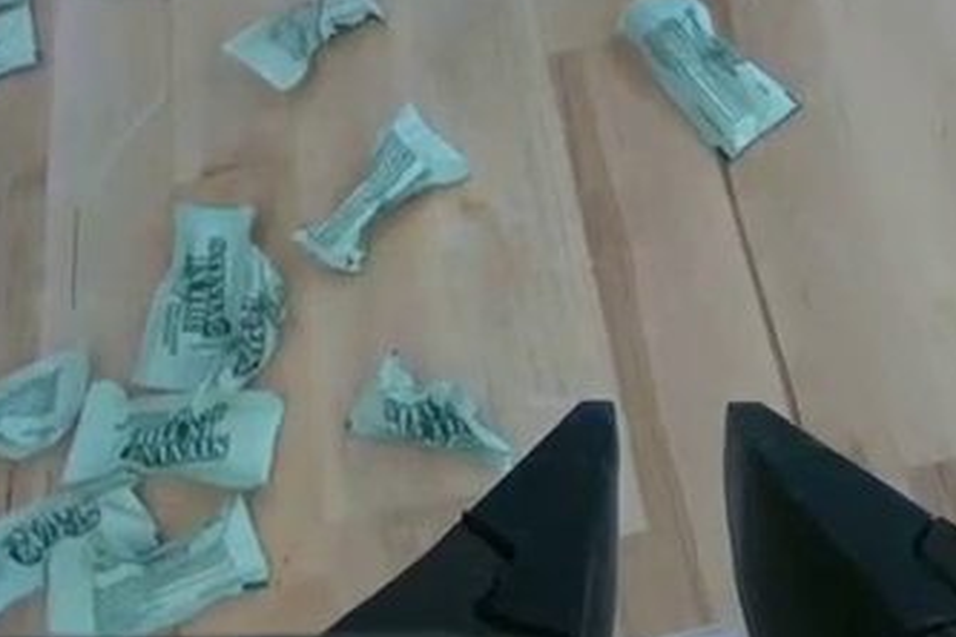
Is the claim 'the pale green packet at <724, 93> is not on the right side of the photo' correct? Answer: No
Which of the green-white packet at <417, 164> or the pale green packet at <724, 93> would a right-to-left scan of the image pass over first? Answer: The pale green packet
